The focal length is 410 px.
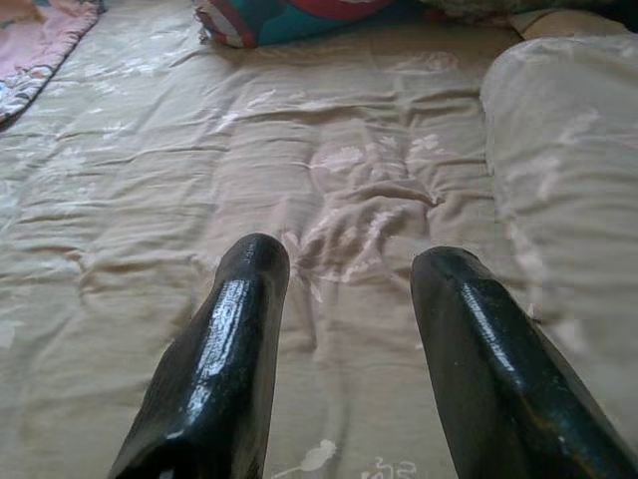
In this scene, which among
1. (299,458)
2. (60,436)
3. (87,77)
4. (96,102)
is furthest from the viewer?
(87,77)

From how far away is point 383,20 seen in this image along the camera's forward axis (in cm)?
82.6

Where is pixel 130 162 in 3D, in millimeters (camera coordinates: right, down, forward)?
(-278, -116, 586)

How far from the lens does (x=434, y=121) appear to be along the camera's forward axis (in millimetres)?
602

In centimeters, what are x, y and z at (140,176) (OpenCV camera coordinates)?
(-25.3, -9.2, 56.3)

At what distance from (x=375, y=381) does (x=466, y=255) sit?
27.6 cm

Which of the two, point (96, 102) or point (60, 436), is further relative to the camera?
point (96, 102)

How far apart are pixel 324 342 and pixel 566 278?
0.204 metres

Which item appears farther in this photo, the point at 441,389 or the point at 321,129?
the point at 321,129

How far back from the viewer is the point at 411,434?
1.024 ft

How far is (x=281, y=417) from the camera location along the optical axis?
12.91 inches

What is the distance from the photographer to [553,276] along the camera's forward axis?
287 mm

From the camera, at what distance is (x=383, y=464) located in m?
0.303

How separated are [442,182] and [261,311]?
0.485 meters

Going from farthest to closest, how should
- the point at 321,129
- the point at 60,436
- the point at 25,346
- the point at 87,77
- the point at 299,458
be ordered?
the point at 87,77, the point at 321,129, the point at 25,346, the point at 60,436, the point at 299,458

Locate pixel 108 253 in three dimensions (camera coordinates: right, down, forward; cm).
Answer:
(-24.7, 1.5, 46.6)

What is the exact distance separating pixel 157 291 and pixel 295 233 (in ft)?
0.534

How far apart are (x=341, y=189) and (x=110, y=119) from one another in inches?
17.07

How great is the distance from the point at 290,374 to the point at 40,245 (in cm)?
35.8

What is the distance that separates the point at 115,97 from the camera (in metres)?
0.722

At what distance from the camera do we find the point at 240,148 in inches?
23.31

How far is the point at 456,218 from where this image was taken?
47.1 centimetres

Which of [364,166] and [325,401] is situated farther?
[364,166]
